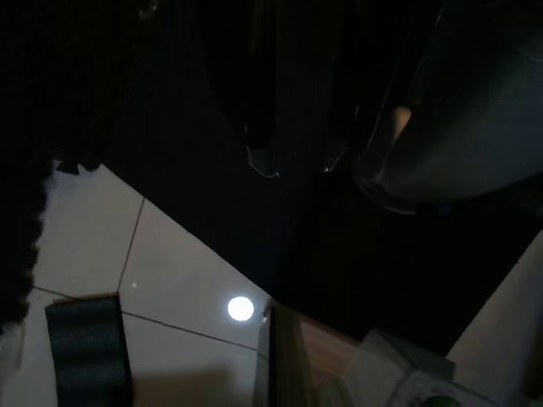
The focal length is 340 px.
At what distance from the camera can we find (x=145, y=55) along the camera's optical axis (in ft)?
1.942

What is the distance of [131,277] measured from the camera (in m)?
0.628

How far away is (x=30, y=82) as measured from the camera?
0.459m

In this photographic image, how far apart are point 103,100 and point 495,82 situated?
59.3cm

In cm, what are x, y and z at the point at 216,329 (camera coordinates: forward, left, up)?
(64.1, 10.7, -22.9)

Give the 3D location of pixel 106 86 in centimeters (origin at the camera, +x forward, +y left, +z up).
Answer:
(57.8, 29.0, 21.7)

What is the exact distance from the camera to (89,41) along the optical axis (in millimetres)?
531

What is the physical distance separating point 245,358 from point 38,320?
39.7 centimetres

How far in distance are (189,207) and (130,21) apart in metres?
0.346

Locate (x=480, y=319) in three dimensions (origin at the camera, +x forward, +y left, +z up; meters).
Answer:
(0.648, -0.407, -0.213)

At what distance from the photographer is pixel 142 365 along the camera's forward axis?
640 millimetres

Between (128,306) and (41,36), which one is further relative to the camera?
(128,306)

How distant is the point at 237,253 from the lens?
0.626 metres

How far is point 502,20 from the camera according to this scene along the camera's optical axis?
0.170 metres

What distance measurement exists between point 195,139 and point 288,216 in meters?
0.220

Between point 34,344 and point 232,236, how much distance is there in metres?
0.425

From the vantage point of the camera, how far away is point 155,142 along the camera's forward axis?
602 millimetres

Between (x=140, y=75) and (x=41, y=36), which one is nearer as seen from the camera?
(x=41, y=36)

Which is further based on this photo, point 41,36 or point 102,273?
point 102,273

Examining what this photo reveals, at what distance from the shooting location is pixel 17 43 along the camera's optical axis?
1.417 feet

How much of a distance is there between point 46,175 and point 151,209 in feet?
0.626
